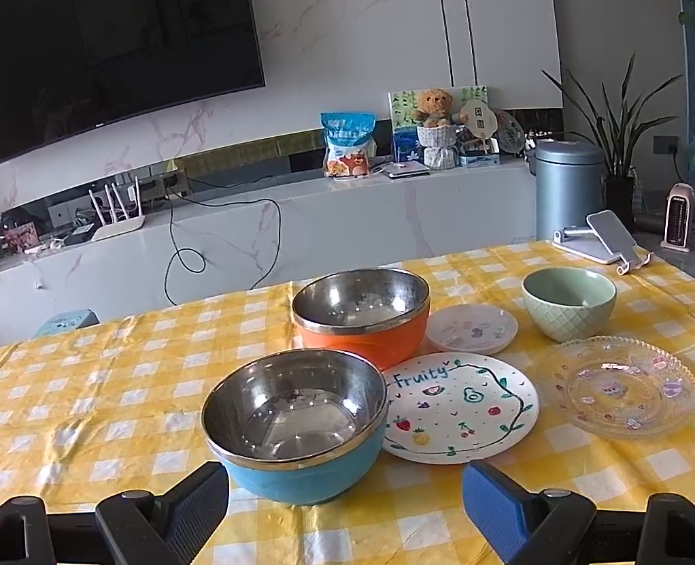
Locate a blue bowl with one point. column 294, row 426
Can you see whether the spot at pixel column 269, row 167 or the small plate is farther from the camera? spot at pixel column 269, row 167
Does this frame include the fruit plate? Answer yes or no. yes
